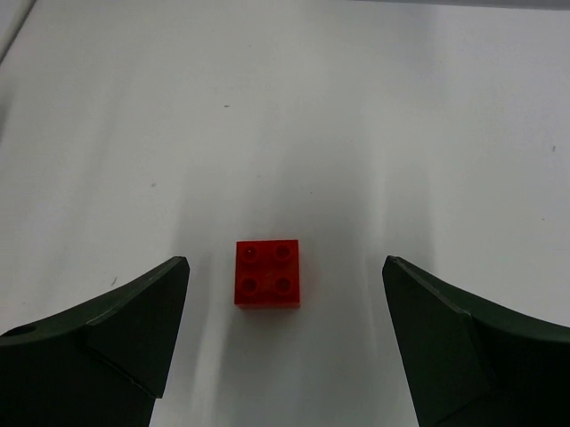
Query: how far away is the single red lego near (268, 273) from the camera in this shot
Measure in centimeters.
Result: Roughly 16.7 cm.
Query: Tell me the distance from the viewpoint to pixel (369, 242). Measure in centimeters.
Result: Roughly 19.2 cm.
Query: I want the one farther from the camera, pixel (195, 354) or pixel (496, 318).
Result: Pixel (195, 354).
